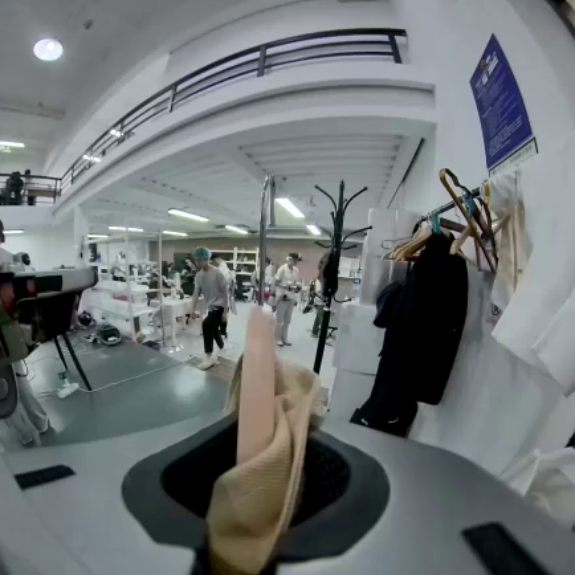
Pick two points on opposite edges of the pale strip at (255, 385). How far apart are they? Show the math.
Real size ≈ 1.4 cm
Edges: (242, 384), (275, 387)
Apparent size = √((275 - 242)² + (387 - 384)²) = 33 px
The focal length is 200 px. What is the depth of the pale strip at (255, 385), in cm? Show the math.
Distance from the camera = focal length · real size / apparent size = 200 · 1.4 / 33 = 8.5 cm
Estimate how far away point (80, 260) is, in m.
3.172
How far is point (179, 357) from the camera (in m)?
2.919
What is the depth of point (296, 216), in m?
4.125
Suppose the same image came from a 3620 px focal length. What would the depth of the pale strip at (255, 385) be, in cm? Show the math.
Distance from the camera = focal length · real size / apparent size = 3620 · 1.4 / 33 = 153.6 cm
